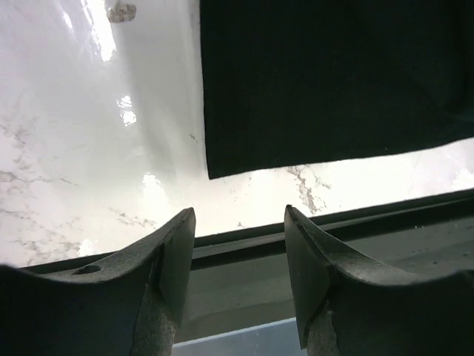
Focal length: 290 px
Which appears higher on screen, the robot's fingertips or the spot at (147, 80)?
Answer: the spot at (147, 80)
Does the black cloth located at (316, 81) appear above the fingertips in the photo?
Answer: yes
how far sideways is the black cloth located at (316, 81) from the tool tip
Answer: 1.5 inches to the right
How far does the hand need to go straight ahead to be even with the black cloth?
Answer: around 1.8 inches
